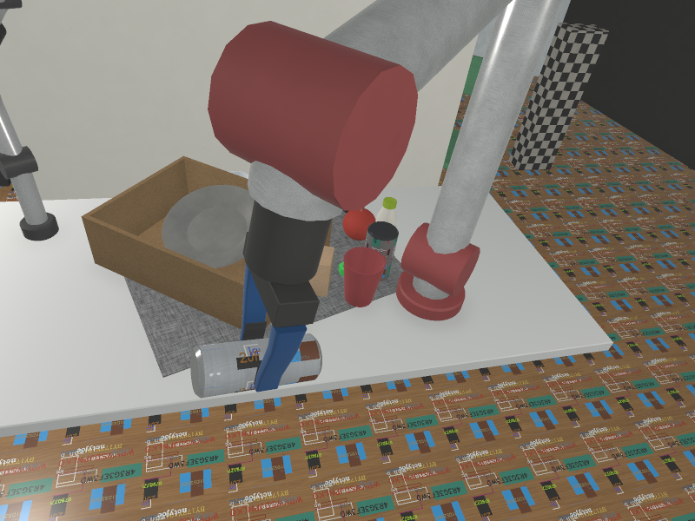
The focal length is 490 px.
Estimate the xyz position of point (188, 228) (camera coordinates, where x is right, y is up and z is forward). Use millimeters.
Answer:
(-335, 67, 1023)

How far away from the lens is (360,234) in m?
1.142

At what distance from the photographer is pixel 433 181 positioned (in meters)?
1.767

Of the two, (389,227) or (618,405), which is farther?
(618,405)

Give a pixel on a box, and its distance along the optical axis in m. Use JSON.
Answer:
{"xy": [323, 273], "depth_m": 0.977}

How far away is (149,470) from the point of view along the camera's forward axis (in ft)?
4.998

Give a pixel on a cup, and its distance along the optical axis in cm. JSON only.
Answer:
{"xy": [359, 282], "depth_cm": 95.2}

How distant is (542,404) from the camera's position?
1.883m

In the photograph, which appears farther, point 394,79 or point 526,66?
point 526,66

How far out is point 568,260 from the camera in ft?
8.619

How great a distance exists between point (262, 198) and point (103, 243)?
71.4cm

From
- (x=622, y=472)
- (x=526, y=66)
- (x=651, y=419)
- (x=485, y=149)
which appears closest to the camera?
(x=526, y=66)

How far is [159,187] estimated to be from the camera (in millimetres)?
1106

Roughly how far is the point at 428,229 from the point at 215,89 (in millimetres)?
646

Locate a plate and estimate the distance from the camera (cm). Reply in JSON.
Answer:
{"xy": [209, 225], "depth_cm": 102.8}

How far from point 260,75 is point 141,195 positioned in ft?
2.697

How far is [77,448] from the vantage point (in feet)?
5.086

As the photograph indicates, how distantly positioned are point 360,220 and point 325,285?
0.209m

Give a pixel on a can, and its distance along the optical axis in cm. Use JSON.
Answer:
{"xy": [242, 366], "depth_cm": 49.6}

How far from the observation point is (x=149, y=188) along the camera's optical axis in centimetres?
107.9

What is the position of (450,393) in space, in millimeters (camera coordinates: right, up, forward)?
(396, -513, 1872)
